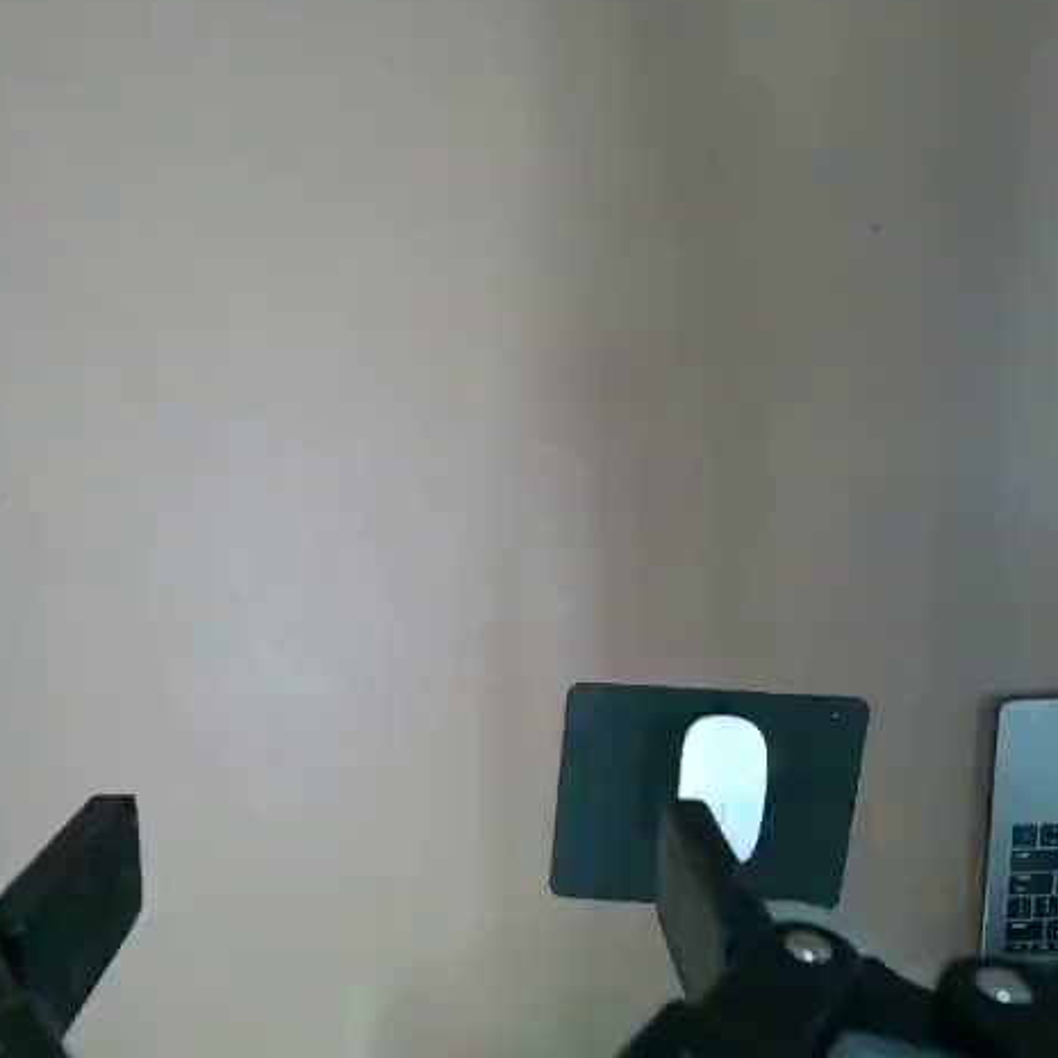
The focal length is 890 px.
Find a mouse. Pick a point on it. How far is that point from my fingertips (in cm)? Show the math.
Where the fingertips would meet: at (405, 811), depth ≈ 15.6 cm
Mouse: at (720, 772), depth ≈ 59.7 cm
Ahead = object depth − fingertip depth = 59.7 − 15.6 = 44.1 cm
Right of the fingertips ≈ 19.0 cm
Down from the fingertips ≈ 11.8 cm
Total distance = √(ahead² + right² + down²) = √(44.1² + 19.0² + 11.8²) = 49.4 cm
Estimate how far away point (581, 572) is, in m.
0.585
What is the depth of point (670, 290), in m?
0.551
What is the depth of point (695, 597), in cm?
58.7
